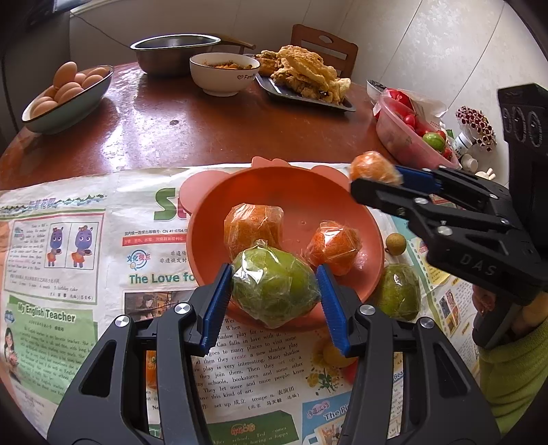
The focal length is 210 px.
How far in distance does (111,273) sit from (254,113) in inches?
10.67

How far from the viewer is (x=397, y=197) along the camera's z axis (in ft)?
0.361

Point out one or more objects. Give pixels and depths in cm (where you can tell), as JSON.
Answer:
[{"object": "newspaper", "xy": [69, 274]}, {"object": "small brown fruit", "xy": [396, 243], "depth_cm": 18.8}, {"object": "orange bowl", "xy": [295, 192], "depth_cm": 19.4}, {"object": "yellow fruit", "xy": [334, 354], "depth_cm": 11.7}]

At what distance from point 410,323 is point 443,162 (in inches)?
12.72

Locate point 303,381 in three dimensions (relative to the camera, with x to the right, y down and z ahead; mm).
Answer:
(21, 115, 116)

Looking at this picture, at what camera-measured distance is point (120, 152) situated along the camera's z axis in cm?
18.0

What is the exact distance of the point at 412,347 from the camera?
5.8 centimetres

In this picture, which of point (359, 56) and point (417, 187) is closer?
point (417, 187)

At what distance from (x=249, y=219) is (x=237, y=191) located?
0.050 metres

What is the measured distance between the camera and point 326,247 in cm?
14.3

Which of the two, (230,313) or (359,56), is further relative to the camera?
(359,56)

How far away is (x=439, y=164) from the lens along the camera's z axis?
0.268 m

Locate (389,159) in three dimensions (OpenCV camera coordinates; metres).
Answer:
(0.204, -0.107, 0.323)

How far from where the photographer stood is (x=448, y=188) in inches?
4.85

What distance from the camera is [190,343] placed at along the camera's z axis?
2.44 inches

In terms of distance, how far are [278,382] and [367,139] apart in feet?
1.241

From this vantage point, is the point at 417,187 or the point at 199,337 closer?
the point at 199,337

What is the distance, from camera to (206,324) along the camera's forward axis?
0.233 feet
